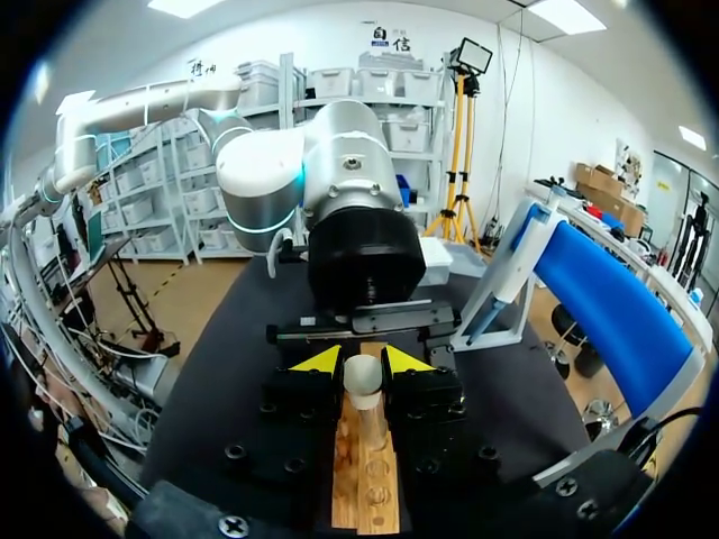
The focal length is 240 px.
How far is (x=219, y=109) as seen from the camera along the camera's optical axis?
0.39 m

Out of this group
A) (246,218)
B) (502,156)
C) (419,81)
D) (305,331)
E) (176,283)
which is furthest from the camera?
(502,156)

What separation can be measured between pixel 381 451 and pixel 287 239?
0.22 meters

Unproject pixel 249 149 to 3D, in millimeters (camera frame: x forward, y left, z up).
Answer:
(215, 124, 122)

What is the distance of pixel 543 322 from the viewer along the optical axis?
1357mm

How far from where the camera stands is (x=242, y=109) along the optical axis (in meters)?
1.39

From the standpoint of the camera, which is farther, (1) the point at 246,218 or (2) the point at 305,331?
(1) the point at 246,218

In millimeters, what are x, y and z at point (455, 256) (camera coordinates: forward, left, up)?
(621, -251, 16)

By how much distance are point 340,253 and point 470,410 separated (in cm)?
31.9

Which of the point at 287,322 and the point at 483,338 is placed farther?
the point at 287,322

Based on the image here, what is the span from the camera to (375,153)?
0.21 meters

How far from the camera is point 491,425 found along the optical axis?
244mm

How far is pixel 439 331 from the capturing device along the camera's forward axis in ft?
0.53

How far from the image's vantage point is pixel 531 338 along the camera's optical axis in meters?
0.37

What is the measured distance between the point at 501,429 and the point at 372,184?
0.36 metres

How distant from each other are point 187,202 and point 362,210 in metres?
2.36

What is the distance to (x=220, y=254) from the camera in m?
2.03

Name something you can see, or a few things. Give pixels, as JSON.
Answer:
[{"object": "stopper", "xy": [362, 381]}]
